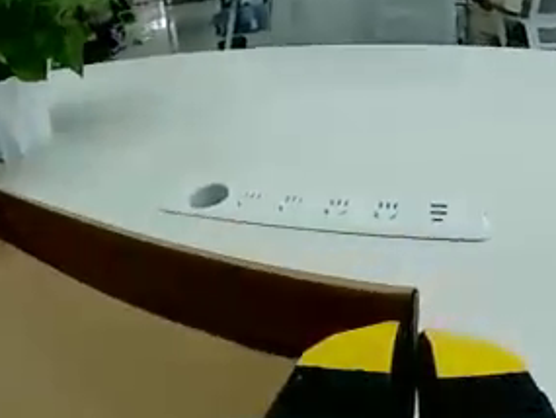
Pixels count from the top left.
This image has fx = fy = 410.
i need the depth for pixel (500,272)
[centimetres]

24.7 centimetres

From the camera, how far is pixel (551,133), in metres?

0.379 metres

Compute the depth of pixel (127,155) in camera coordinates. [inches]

20.4 inches

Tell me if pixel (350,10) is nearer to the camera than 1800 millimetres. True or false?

True

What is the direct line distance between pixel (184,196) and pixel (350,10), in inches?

27.1 inches

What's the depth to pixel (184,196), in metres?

0.408 metres

